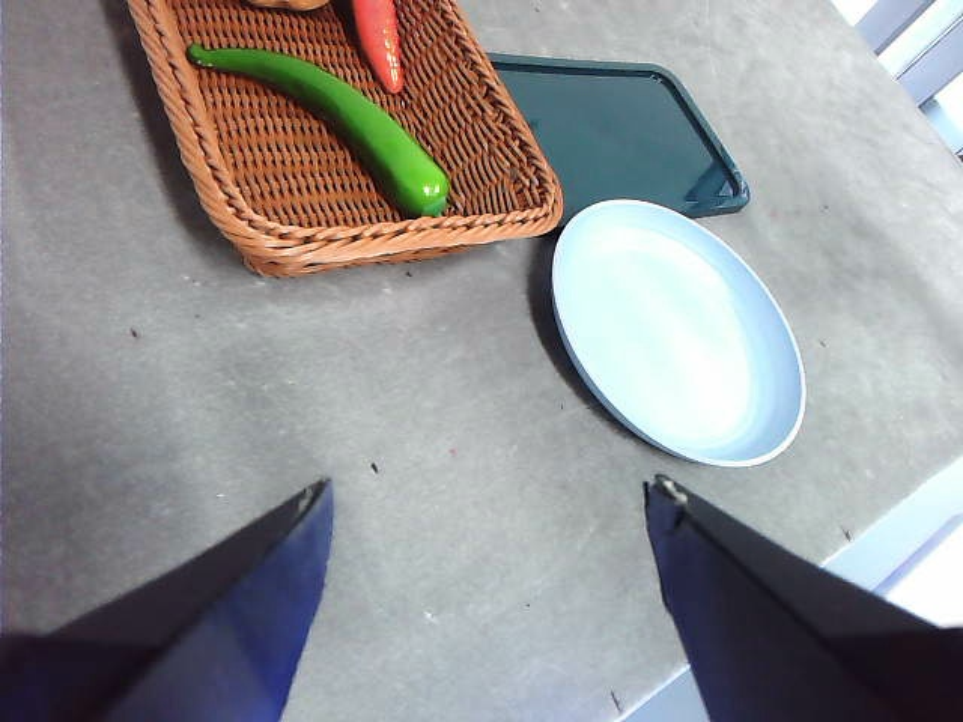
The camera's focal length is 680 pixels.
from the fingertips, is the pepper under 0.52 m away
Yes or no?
Yes
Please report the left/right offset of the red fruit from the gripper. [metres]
0.071 m left
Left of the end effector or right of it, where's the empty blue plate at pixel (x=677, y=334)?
Right
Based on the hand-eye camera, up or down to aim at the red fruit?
Up
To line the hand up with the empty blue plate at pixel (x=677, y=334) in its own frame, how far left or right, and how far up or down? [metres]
0.125 m right / 0.075 m down
